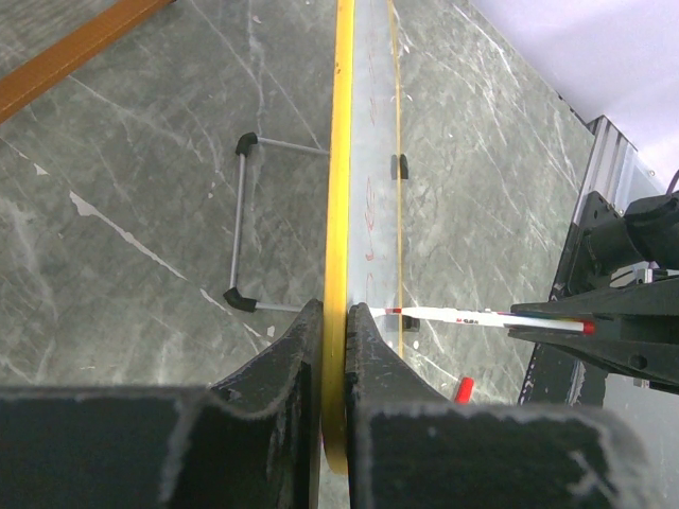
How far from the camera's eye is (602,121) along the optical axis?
743mm

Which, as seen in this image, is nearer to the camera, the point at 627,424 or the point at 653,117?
the point at 627,424

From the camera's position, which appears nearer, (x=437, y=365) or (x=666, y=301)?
(x=666, y=301)

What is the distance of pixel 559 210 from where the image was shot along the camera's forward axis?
61.2 centimetres

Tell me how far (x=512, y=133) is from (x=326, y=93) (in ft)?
0.94

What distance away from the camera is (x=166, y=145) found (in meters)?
0.38

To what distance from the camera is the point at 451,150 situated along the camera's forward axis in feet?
1.78

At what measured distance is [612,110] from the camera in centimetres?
73.9

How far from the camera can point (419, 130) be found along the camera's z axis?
526mm

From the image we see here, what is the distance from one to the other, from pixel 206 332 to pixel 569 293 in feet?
1.45

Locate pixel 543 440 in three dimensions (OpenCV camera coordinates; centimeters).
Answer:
(1.5, 1.3, 3.2)

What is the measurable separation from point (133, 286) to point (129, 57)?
0.20 metres

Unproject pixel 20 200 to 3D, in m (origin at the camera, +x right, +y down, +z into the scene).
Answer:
(-0.215, -0.036, 0.315)

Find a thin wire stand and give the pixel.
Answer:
(238, 221)

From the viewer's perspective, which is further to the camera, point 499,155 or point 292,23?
point 499,155

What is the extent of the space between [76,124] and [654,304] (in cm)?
40.6

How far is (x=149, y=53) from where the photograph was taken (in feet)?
1.30

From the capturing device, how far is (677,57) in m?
0.64
